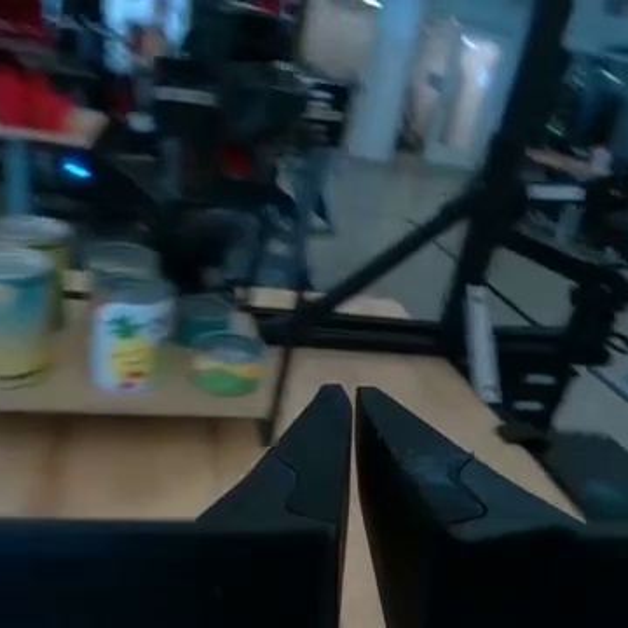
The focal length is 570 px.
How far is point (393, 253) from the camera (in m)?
0.70
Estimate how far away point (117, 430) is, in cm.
50.9
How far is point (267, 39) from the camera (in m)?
0.49
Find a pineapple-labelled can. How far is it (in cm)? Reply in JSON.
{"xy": [129, 330], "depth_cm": 46.4}
